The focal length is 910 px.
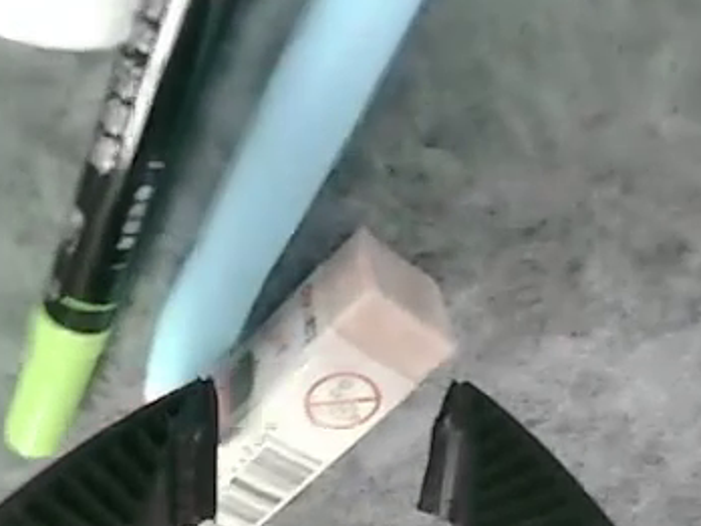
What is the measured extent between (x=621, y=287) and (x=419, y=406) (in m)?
0.034

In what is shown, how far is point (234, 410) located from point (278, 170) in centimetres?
3.6

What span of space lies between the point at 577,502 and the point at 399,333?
2.8 centimetres

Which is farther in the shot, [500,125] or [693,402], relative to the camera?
[693,402]

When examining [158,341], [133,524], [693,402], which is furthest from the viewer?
[693,402]

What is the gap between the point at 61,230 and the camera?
0.385 feet

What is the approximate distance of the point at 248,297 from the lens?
0.119 m

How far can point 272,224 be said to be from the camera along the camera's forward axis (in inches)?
4.39

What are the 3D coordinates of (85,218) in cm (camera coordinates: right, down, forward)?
(-3.2, -0.5, 10.8)

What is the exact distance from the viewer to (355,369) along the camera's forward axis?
0.376ft

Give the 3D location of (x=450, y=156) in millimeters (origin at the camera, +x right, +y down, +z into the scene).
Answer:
(13, -14, 117)

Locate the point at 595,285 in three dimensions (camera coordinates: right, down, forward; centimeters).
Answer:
(3.4, 0.3, 13.0)

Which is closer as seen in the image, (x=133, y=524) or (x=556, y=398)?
(x=133, y=524)

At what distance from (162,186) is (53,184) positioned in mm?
16

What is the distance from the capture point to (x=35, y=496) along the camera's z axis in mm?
100

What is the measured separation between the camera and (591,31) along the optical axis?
0.360 ft

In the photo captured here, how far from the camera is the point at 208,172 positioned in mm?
115

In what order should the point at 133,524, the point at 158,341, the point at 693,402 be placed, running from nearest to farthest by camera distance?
1. the point at 133,524
2. the point at 158,341
3. the point at 693,402

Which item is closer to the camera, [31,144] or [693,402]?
[31,144]

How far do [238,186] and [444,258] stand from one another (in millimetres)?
32

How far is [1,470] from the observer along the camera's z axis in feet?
0.457

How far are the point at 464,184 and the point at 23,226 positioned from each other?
58 mm

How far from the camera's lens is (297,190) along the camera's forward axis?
10.9cm
